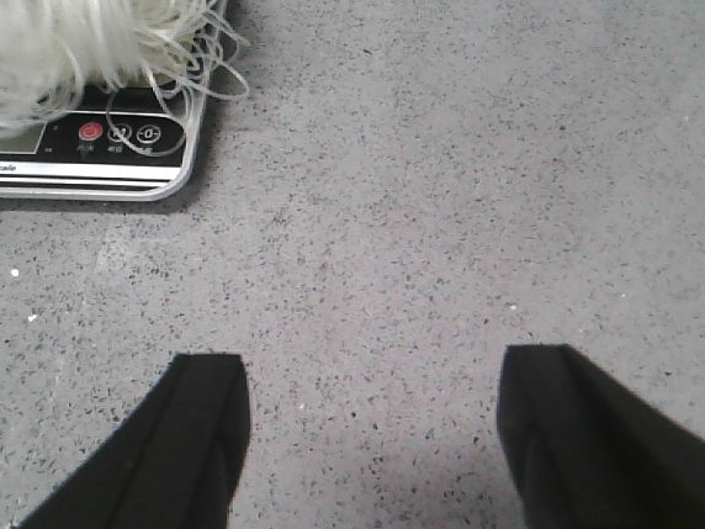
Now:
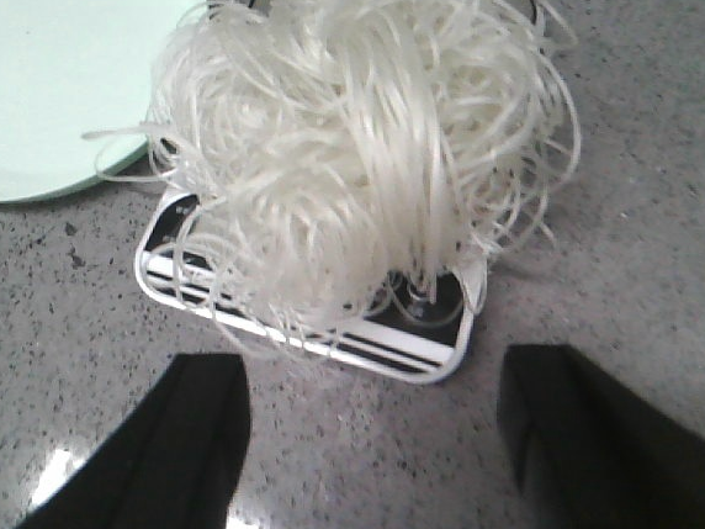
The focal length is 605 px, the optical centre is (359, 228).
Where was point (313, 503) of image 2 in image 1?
[77, 318]
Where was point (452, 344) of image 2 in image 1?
[179, 164]
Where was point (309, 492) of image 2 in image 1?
[73, 312]
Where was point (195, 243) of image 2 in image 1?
out of view
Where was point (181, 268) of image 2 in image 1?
out of view
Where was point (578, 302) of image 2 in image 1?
[290, 136]
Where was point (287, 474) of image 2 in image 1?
[51, 304]
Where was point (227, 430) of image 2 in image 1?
on the gripper
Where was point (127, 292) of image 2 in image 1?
out of view
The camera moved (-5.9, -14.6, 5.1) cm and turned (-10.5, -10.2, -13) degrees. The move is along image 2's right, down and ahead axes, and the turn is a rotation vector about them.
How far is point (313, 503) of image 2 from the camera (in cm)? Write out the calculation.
Match in image 1: (77, 318)
Lens distortion: small
Corrected for the turn = (77, 318) rotated by (10.5, 10.2, 13) degrees = (199, 155)
Disparity in y = 155 - 503 = -348 px
Pixels from centre = 155 - 228 = -73 px
Depth = (focal length × move down - pixels from centre × move ahead) / disparity = (605 × (-14.6) - (-73) × 5.1) / (-348) = (-8833 - (-372.3)) / (-348) = -8460.7 / (-348) = 24.3 cm
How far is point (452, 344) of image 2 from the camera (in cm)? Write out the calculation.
Match in image 1: (179, 164)
Lens distortion: small
Corrected for the turn = (179, 164) rotated by (10.5, 10.2, 13) degrees = (317, 26)
Disparity in y = 26 - 344 = -318 px
Pixels from centre = 26 - 228 = -202 px
Depth = (focal length × move down - pixels from centre × move ahead) / disparity = (605 × (-14.6) - (-202) × 5.1) / (-318) = (-8833 - (-1030.2)) / (-318) = -7802.8 / (-318) = 24.5 cm
